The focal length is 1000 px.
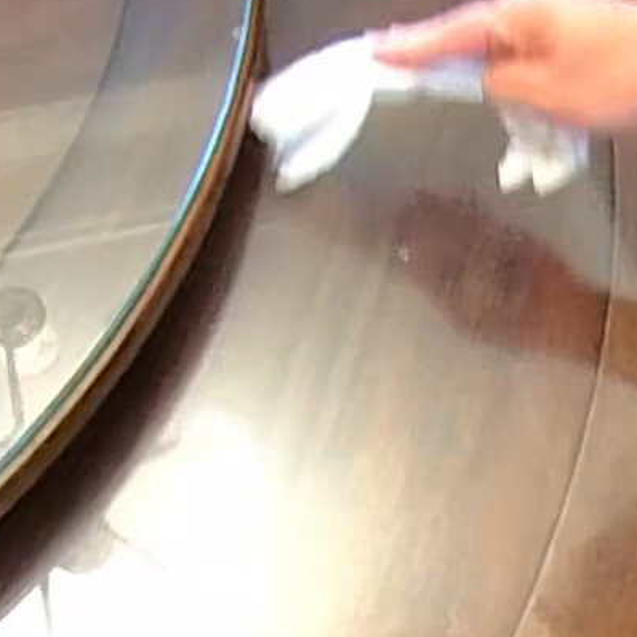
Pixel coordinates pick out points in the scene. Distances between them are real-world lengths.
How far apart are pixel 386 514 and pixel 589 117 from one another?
8.16 inches

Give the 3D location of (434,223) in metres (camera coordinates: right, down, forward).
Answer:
(0.071, -0.059, 0.611)

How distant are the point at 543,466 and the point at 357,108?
0.657 feet

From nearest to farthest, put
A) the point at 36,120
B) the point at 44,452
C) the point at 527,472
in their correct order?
the point at 44,452 → the point at 527,472 → the point at 36,120

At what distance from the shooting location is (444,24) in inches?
18.33

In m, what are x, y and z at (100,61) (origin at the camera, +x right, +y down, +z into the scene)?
(-0.125, -0.146, 0.555)

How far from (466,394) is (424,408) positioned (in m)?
0.025

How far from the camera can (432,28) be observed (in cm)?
47.0

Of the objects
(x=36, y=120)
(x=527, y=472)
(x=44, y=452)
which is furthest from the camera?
(x=36, y=120)

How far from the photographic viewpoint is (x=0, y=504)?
43.8 cm

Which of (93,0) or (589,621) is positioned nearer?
(589,621)

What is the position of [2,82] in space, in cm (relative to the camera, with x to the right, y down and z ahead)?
(-17.7, -13.2, 54.5)

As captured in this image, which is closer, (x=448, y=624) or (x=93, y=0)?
(x=448, y=624)

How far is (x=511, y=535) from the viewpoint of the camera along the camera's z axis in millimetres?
490

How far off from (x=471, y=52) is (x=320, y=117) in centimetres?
9.0

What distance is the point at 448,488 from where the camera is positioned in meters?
0.497

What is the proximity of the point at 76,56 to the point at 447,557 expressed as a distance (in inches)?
13.05

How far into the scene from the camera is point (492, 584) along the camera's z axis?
479 millimetres

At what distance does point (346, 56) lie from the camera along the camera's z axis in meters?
0.493

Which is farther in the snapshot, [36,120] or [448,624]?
[36,120]

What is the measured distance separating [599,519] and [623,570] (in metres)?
0.025

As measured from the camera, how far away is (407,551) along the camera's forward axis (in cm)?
48.4

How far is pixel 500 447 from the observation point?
1.672ft
